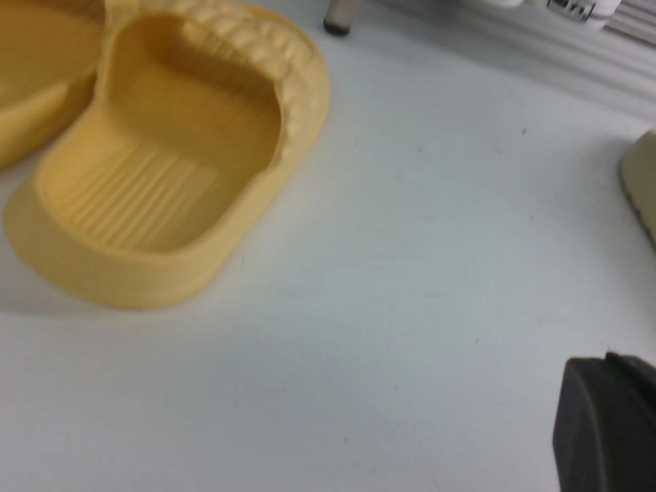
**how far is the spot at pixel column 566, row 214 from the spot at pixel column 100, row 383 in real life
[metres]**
0.290

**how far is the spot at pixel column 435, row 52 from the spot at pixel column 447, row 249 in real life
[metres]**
0.244

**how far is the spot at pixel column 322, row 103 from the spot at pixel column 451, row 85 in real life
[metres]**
0.156

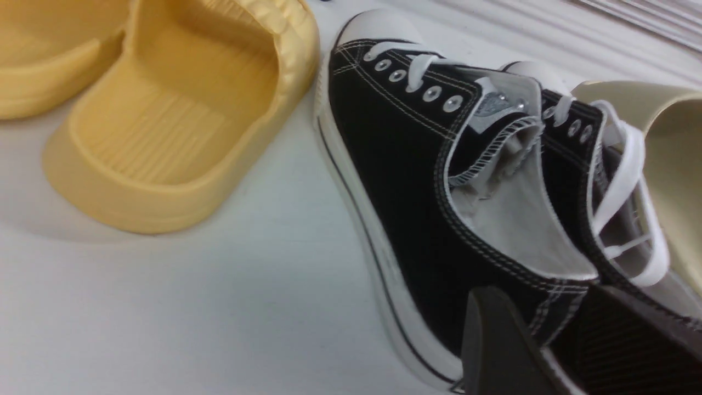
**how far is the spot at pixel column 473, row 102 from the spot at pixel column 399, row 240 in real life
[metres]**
0.075

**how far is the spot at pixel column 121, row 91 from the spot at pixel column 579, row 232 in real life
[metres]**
0.238

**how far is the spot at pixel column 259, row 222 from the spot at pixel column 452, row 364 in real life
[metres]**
0.117

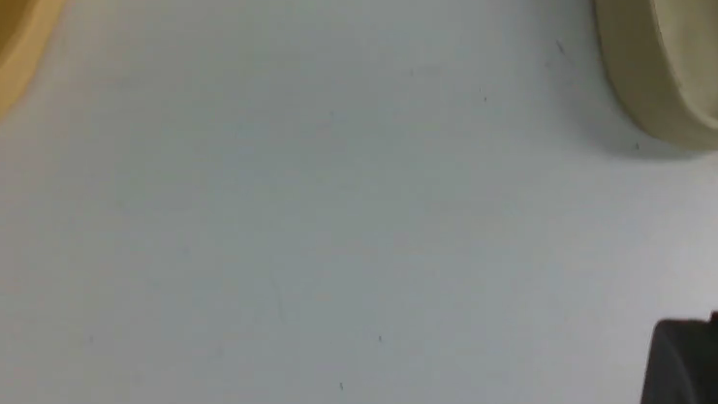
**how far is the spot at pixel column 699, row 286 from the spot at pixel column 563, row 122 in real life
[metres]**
0.097

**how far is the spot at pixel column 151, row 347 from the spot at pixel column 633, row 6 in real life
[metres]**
0.264

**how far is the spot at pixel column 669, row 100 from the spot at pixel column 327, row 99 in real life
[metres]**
0.157

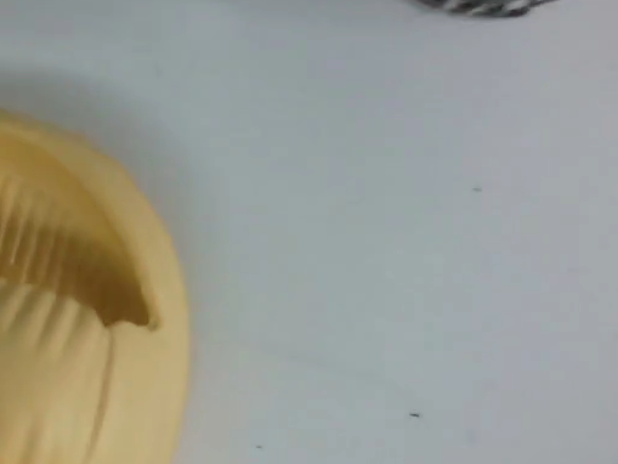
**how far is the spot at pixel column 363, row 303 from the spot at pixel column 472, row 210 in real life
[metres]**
0.041

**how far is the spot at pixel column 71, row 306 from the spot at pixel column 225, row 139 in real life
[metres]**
0.080

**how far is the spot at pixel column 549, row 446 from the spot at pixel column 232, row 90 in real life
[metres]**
0.134

